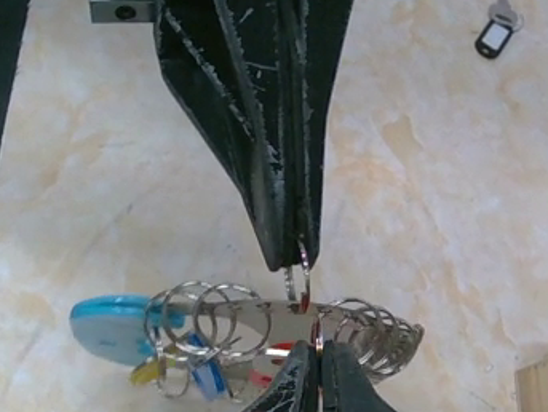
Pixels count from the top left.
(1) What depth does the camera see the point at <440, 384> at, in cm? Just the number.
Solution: 35.8
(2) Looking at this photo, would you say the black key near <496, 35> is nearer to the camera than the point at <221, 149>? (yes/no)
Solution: no
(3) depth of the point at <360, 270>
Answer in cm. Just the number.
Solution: 37.9
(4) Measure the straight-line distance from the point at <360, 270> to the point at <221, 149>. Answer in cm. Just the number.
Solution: 20.4
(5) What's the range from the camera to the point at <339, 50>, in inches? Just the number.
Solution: 6.4
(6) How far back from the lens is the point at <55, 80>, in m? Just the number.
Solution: 0.386
